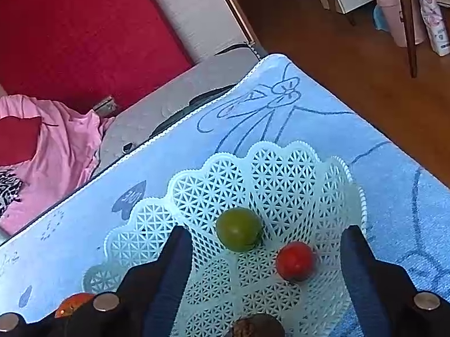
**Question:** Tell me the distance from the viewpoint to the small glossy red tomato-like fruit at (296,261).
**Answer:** about 215mm

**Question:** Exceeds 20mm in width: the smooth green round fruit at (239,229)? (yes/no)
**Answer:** yes

